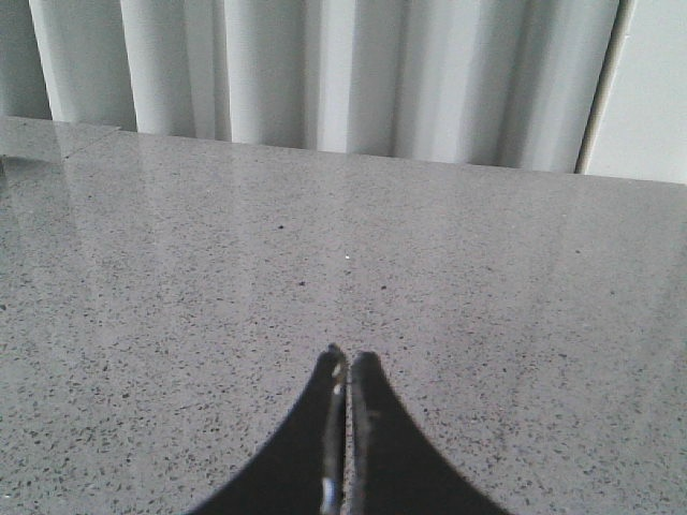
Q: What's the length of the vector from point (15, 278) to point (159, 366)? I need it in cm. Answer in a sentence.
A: Point (15, 278) and point (159, 366) sit about 15.0cm from each other.
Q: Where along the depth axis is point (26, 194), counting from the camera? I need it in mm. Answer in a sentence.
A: From where the picture was taken, point (26, 194) is about 491mm away.
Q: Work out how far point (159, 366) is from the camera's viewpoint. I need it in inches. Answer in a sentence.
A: From the lens, point (159, 366) is about 11.8in away.
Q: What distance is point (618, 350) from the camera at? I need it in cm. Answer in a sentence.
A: Point (618, 350) appears at a camera distance of 33.3cm.
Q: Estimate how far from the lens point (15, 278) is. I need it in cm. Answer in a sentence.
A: The z-distance from the camera to point (15, 278) is 37.0cm.
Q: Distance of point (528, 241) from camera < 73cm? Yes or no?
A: Yes.
